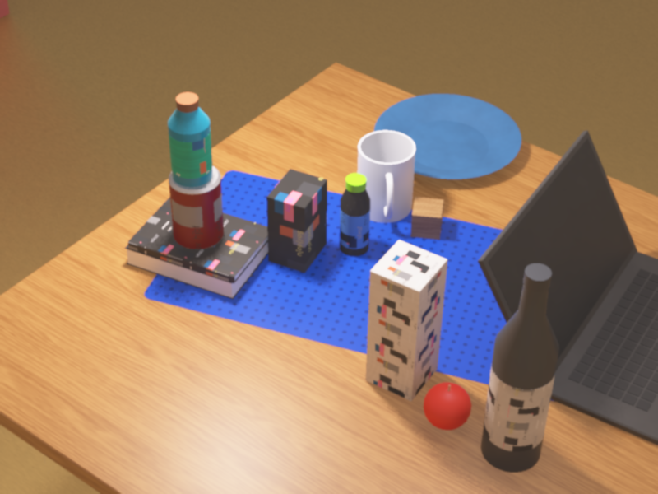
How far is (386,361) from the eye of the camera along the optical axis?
1.665 m

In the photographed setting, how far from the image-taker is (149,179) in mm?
3183

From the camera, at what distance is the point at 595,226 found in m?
1.824

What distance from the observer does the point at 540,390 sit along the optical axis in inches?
59.24

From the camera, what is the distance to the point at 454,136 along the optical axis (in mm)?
2142

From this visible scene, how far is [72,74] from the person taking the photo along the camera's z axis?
3549 mm

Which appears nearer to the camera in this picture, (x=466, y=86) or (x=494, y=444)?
(x=494, y=444)

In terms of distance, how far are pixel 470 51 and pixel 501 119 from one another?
155.4cm

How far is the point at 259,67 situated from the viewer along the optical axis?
3.588m

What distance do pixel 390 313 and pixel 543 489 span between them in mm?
288

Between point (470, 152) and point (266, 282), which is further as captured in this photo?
point (470, 152)

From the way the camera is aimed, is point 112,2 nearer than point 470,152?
No

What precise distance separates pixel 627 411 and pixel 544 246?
0.244m

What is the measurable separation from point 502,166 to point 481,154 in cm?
7.0

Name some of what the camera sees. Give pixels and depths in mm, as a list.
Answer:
- bottle (354, 216): 1858 mm

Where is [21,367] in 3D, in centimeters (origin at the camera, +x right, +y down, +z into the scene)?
(-41.6, 16.3, 172.5)

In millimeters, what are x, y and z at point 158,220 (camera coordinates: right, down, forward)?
(-255, -40, 1899)

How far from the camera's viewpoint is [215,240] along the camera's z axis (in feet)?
6.052
